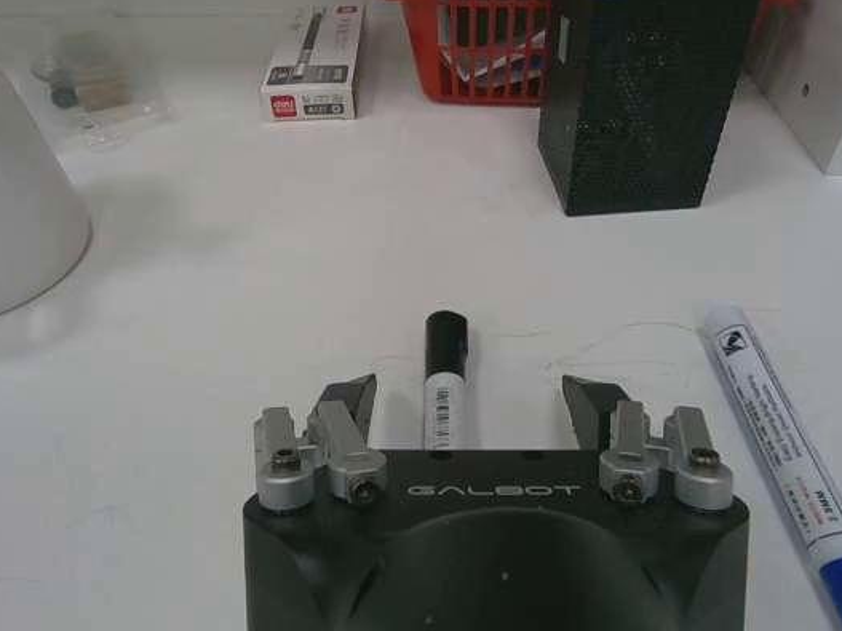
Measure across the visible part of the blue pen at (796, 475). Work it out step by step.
True size ~ 1.6 cm
Edge pixels: (775, 487), (821, 462)
Apparent size = sqrt((821 - 775)**2 + (487 - 462)**2) = 52 px
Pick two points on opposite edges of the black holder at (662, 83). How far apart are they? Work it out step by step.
True size ~ 8.9 cm
Edge pixels: (546, 72), (734, 90)
Apparent size = sqrt((734 - 546)**2 + (90 - 72)**2) = 189 px
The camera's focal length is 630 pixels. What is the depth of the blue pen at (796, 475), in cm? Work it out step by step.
Depth = focal length * true size / apparent size = 630 * 1.6 / 52 = 19.4 cm
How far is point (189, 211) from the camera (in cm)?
32.3
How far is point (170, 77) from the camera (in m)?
0.444
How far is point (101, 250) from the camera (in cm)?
30.0
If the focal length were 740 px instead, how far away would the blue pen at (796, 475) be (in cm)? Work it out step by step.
Depth = focal length * true size / apparent size = 740 * 1.6 / 52 = 22.8 cm
